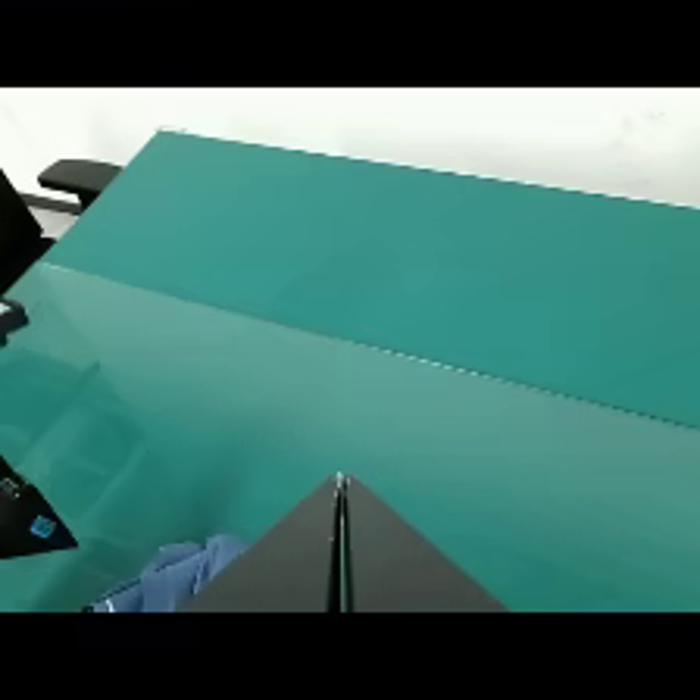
> Need depth of point (323, 582) from the camera. A rough figure will do.
about 11 centimetres
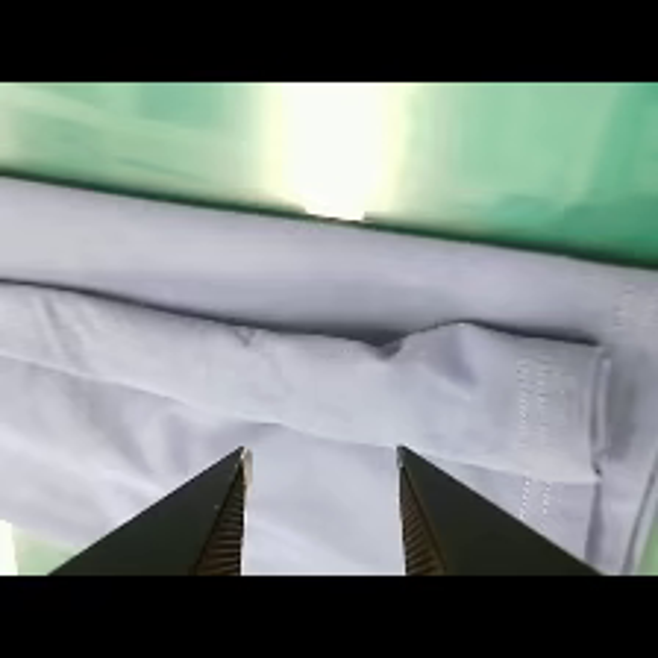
> Need depth of point (80, 524) from the camera. A rough figure will do.
about 35 centimetres
